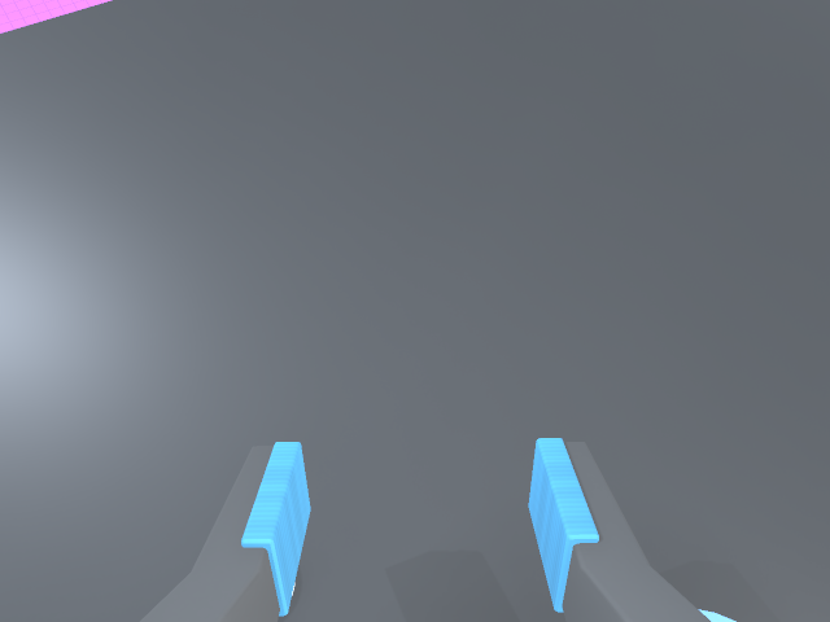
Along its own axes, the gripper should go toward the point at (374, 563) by 1 centimeter left and 4 centimeters down.
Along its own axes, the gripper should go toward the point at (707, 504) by 9 centimeters right and 4 centimeters down.
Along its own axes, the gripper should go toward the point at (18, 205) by 13 centimeters left and 4 centimeters up.
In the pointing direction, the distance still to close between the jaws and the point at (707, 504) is 3 centimeters.
